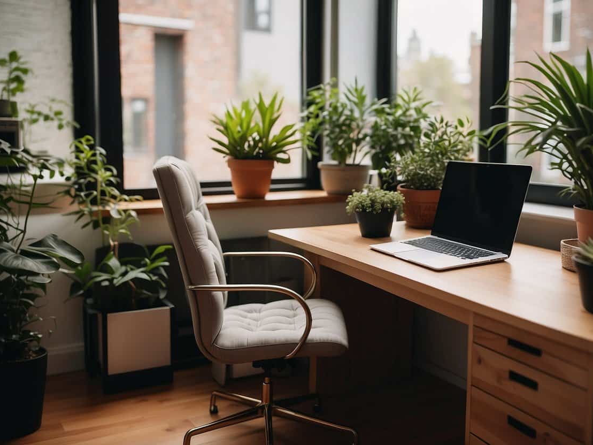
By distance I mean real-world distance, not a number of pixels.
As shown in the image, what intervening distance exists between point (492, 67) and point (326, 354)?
1.47 metres

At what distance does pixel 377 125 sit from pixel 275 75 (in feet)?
2.81

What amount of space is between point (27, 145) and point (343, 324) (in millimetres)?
1754

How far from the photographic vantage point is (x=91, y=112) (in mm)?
2857

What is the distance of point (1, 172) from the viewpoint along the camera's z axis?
2711mm

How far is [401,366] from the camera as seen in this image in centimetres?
275

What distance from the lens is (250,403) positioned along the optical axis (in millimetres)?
2288

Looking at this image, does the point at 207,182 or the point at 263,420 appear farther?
the point at 207,182

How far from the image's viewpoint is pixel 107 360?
254cm

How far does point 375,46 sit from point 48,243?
2.16 m

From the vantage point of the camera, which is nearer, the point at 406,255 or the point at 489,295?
the point at 489,295

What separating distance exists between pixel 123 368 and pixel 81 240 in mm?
626

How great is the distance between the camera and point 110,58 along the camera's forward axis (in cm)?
287

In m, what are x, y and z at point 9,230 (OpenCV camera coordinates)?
(-1.26, 0.04, 2.60)

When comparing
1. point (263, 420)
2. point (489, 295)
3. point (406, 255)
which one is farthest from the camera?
point (263, 420)

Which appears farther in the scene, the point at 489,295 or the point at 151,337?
the point at 151,337

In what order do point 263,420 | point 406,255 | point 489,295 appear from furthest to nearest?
point 263,420 → point 406,255 → point 489,295

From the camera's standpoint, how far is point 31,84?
2.80 m

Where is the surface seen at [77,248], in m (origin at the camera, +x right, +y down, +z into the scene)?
(-1.02, 0.12, 2.77)

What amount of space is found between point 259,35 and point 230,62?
242 millimetres

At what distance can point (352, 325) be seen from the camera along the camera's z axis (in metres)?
2.57

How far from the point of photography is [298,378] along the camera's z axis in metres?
2.76

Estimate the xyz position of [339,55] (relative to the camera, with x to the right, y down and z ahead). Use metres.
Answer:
(0.24, -0.95, 3.35)
